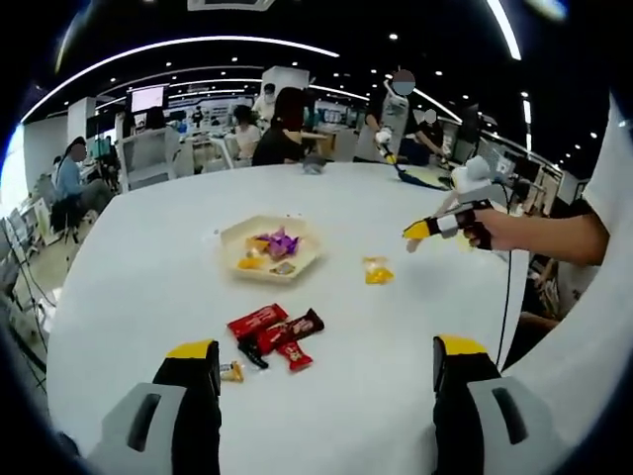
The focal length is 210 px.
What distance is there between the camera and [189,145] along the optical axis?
1295mm

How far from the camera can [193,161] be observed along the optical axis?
1.325 m

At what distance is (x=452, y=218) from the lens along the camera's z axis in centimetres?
28.4

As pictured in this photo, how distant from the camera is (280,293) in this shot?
0.333 m

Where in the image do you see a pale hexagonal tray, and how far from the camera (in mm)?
[307, 259], 403 mm

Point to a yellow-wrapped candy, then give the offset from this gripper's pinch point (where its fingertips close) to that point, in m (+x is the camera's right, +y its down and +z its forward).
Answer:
(378, 270), offset (0.109, 0.002, 0.264)

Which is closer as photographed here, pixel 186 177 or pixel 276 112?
pixel 186 177

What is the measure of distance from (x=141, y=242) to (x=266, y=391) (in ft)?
1.506

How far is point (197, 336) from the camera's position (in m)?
0.236

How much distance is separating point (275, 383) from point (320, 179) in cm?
80.6

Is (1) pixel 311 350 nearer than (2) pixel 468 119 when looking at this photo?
Yes

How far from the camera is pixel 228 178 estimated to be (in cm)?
80.5

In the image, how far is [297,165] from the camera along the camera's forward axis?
1.060 meters

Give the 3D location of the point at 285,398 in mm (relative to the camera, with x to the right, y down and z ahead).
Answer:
(-43, 180, 192)

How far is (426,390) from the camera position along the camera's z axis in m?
0.204

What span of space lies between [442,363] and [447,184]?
153.7cm

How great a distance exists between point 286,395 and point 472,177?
412mm

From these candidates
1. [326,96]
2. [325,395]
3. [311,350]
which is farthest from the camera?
[326,96]

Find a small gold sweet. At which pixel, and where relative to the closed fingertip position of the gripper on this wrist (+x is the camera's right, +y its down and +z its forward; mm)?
(232, 371), offset (-105, 104, 77)

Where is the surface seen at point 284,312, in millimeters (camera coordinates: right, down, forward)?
(-56, 102, 294)
